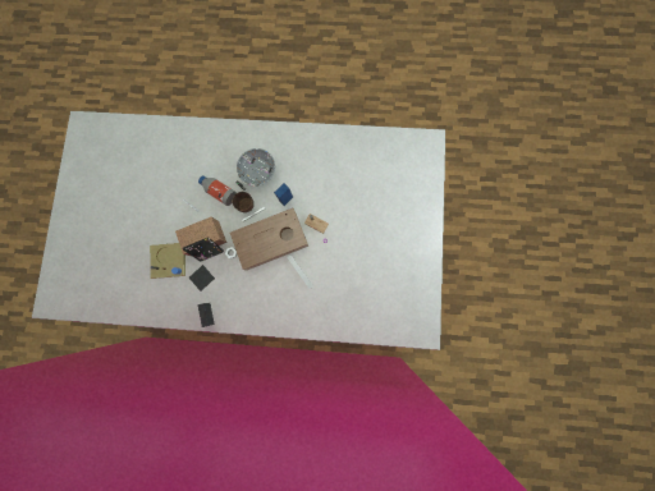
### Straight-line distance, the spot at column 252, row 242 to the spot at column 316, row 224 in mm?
206 millimeters

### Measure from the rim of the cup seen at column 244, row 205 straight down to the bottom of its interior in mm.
47 millimeters

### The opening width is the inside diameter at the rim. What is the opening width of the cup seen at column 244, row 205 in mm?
60 millimeters

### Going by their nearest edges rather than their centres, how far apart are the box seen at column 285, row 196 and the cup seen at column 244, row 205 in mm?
77 millimeters

